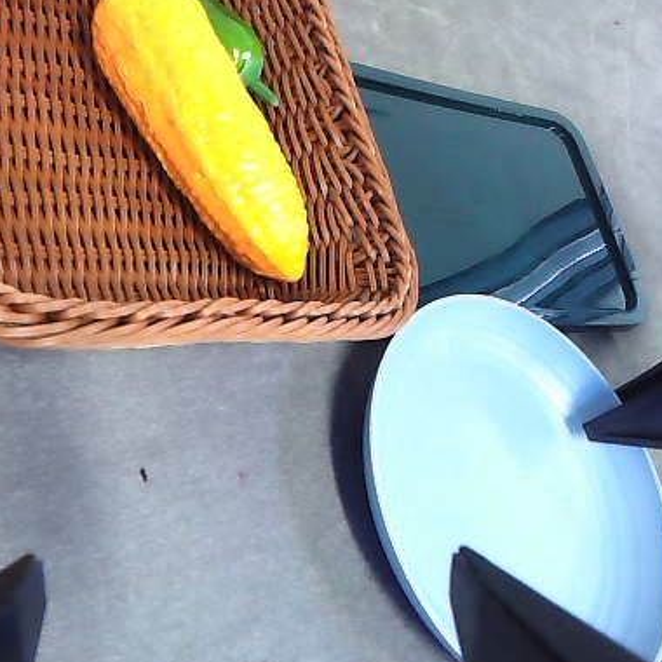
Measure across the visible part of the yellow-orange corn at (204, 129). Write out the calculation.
Actual size ≈ 4.4 cm
Endpoints: (159, 155), (253, 102)
Apparent size = √((253 − 159)² + (155 − 102)²) = 108 px
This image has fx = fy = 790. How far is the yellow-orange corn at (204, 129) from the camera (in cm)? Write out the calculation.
Distance = focal length × actual size / apparent size = 790 × 4.4 / 108 = 32.2 cm
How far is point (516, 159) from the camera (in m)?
0.52
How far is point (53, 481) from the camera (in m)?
0.28
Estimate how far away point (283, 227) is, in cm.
31.8
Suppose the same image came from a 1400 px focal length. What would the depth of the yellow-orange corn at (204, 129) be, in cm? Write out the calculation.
Distance = focal length × actual size / apparent size = 1400 × 4.4 / 108 = 57.0 cm
